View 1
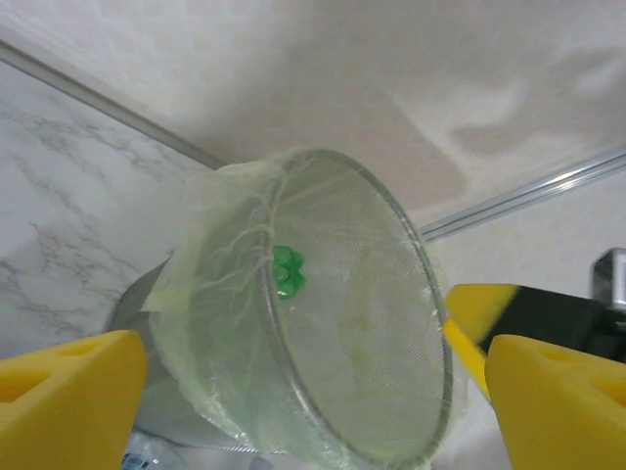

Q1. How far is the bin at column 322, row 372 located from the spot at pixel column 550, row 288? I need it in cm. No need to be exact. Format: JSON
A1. {"estimate_cm": 53}

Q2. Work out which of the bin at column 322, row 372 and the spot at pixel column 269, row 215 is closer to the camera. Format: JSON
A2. {"estimate": "spot at pixel column 269, row 215"}

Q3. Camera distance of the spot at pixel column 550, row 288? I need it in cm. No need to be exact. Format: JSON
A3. {"estimate_cm": 73}

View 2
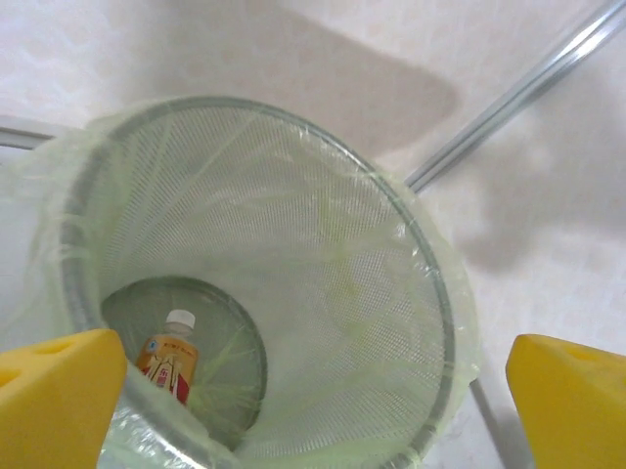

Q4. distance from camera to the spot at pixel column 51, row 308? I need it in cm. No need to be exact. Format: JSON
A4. {"estimate_cm": 15}

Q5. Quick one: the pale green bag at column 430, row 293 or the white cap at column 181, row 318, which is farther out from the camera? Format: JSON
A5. {"estimate": "white cap"}

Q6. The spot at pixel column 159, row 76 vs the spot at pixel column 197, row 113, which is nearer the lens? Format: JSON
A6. {"estimate": "spot at pixel column 197, row 113"}

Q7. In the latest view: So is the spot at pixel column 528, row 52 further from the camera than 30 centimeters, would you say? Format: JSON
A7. {"estimate": true}

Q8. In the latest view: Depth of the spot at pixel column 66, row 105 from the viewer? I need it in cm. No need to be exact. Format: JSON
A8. {"estimate_cm": 47}

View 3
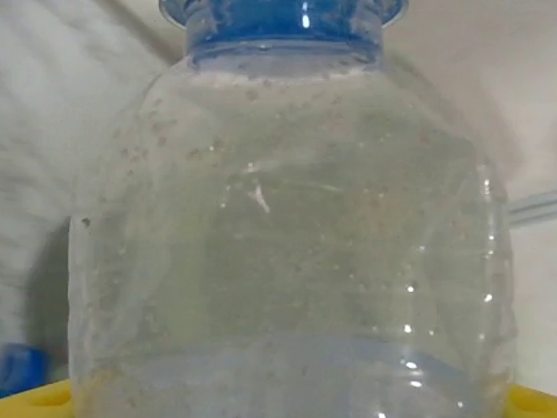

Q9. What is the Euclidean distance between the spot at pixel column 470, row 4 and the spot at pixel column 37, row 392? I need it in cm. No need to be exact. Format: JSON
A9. {"estimate_cm": 57}

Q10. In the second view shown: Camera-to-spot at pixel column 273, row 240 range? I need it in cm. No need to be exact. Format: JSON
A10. {"estimate_cm": 41}

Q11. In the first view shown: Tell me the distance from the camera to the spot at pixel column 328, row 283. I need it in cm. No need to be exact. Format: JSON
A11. {"estimate_cm": 48}

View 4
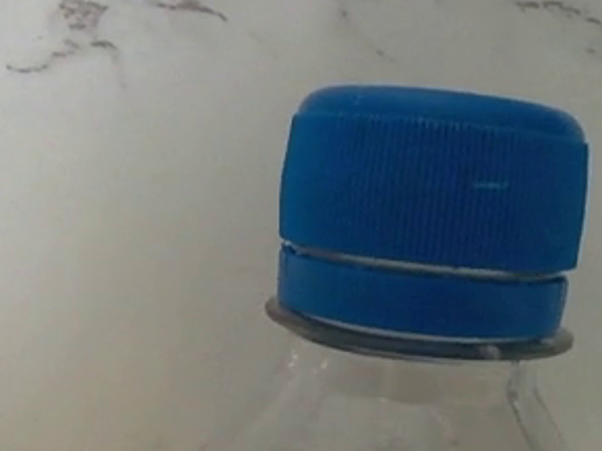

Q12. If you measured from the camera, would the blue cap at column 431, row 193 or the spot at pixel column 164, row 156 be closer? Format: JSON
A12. {"estimate": "blue cap at column 431, row 193"}

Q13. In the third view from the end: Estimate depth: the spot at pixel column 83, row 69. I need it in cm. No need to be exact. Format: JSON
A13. {"estimate_cm": 44}

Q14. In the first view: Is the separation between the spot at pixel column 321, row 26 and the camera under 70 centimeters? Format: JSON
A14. {"estimate": true}

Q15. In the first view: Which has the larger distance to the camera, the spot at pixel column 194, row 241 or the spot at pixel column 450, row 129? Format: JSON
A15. {"estimate": "spot at pixel column 450, row 129"}

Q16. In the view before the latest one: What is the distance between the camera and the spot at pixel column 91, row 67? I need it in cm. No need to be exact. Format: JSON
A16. {"estimate_cm": 50}

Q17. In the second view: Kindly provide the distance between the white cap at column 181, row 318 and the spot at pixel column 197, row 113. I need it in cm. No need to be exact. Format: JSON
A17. {"estimate_cm": 24}

